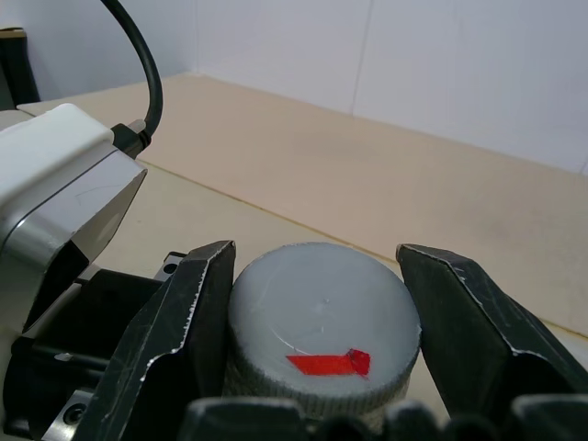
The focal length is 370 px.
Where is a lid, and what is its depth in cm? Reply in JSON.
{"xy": [322, 335], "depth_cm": 7.7}
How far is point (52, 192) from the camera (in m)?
0.082
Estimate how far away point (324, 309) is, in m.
0.083
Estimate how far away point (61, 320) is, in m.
0.116
